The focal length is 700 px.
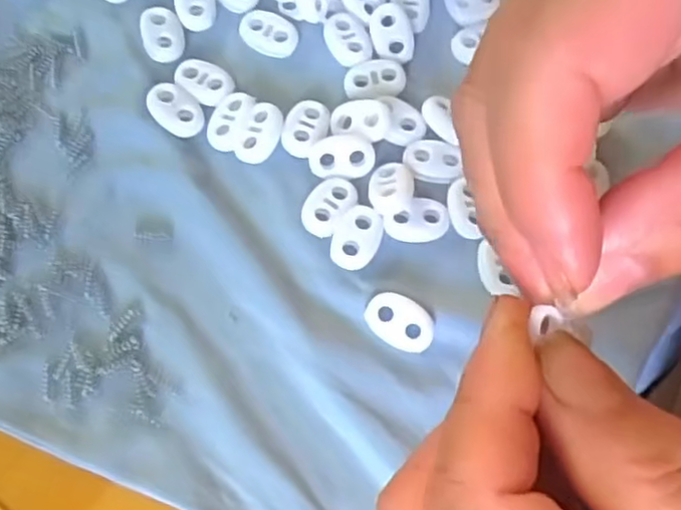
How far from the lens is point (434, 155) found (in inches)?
9.48

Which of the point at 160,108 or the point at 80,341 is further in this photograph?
the point at 160,108

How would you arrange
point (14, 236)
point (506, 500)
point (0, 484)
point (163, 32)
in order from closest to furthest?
point (506, 500), point (0, 484), point (14, 236), point (163, 32)

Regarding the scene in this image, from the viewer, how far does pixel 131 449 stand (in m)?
0.21

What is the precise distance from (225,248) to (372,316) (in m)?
0.05

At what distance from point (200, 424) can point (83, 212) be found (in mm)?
82

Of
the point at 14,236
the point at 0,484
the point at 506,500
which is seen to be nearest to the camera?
the point at 506,500

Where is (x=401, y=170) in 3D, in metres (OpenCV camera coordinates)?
(0.021, -0.029, 0.237)

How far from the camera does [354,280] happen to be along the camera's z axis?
0.748 feet

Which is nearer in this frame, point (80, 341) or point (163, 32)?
point (80, 341)

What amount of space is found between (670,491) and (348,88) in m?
0.18

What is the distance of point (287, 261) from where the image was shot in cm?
22.9

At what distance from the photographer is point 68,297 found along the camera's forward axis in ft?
0.74

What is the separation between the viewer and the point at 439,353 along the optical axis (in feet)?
0.72

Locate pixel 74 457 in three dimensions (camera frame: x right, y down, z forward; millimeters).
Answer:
(-79, 60, 207)

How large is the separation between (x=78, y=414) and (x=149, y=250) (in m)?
0.06

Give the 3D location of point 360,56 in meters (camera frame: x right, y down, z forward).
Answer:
(0.007, -0.072, 0.255)

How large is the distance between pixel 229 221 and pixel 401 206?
0.188ft

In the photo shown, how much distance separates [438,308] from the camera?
222 mm

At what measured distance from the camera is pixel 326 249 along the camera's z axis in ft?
0.76

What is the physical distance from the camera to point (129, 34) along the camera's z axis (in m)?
0.26

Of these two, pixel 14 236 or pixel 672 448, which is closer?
pixel 672 448

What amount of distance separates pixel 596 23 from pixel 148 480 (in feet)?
0.56
